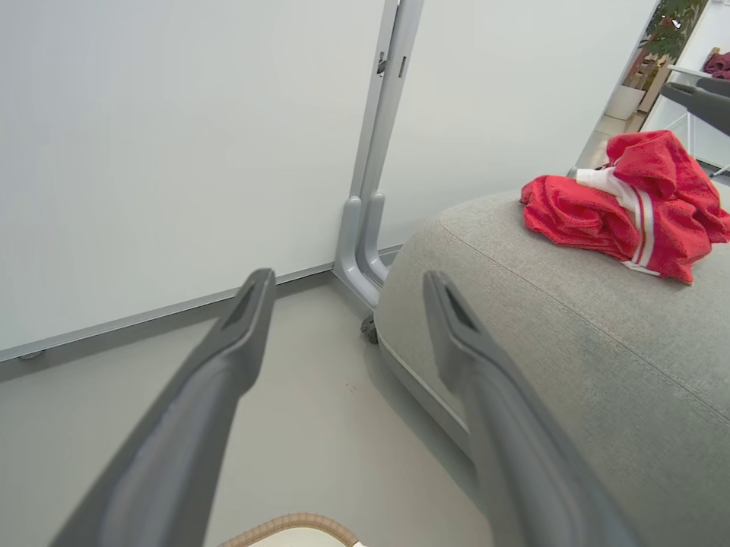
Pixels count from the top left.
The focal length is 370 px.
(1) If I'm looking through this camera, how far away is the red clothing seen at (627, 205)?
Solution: 42.4 centimetres.
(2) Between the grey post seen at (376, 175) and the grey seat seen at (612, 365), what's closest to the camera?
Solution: The grey seat.
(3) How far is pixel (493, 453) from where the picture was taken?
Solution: 6.9 centimetres.
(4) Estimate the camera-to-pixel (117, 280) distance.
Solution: 55.0 centimetres.
